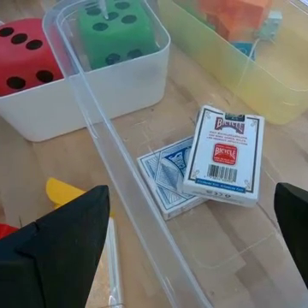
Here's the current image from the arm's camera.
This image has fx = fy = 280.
The side of the gripper that the white bin at [62, 120] is on is the left.
The side of the gripper that the red die at [15, 55] is on is the left.
The side of the gripper that the green die at [114, 25] is on is the left.
The gripper's remaining advance to be level with the red die at [15, 55] is 19.5 cm.
Depth-wise, along the approach, the green die at [114, 25] lies in front of the fingers by 23.3 cm.
